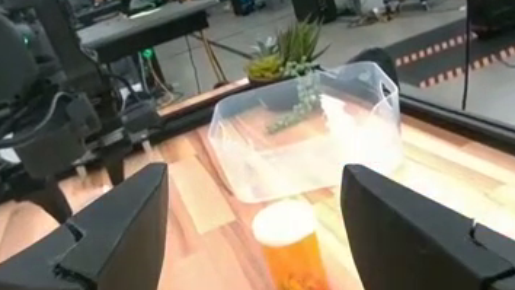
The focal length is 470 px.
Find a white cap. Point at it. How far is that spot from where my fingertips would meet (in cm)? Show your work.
Where the fingertips would meet: at (262, 179), depth ~ 10.9 cm
White cap: at (285, 222), depth ~ 34.1 cm
Forward = object depth - fingertip depth = 34.1 - 10.9 = 23.2 cm
Right of the fingertips ~ 4.0 cm
Down from the fingertips ~ 7.0 cm
Straight-line distance = sqrt(forward**2 + right**2 + down**2) = sqrt(23.2**2 + 4.0**2 + 7.0**2) = 24.6 cm
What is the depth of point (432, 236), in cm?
7.0
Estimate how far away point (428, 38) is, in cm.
345.0
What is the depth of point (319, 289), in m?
0.338
